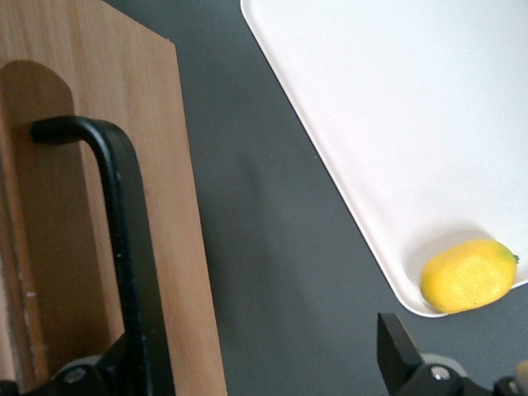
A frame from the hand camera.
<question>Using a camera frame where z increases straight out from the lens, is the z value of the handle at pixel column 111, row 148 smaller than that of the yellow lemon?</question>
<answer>Yes</answer>
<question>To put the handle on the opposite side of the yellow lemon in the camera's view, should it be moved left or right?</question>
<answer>Right</answer>
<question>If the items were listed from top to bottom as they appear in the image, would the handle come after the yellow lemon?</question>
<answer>No</answer>
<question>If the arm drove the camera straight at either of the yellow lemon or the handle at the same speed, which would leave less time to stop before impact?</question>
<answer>The handle</answer>
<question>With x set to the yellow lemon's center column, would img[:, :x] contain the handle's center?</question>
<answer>Yes</answer>
